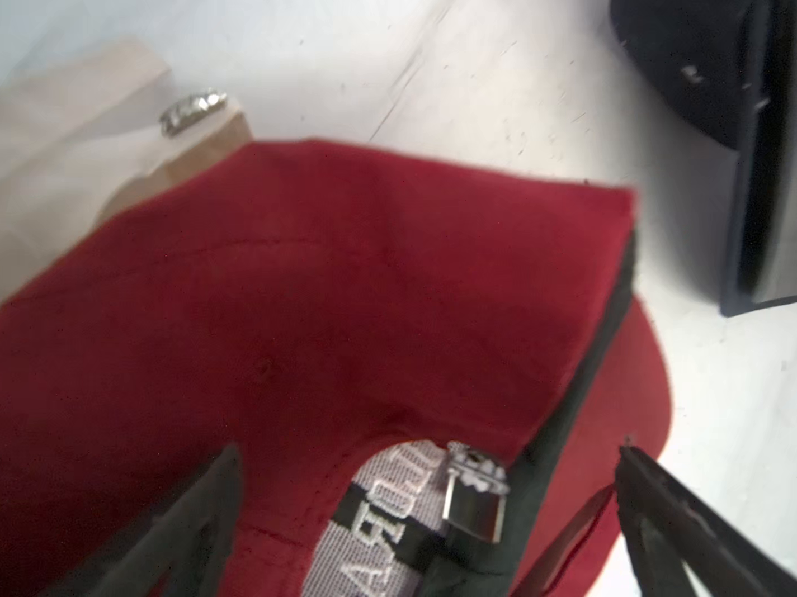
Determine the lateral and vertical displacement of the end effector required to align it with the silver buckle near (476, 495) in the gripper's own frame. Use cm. You'd move 1.4 cm right and 3.1 cm down.
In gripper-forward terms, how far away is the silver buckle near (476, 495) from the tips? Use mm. Around 13 mm to go.
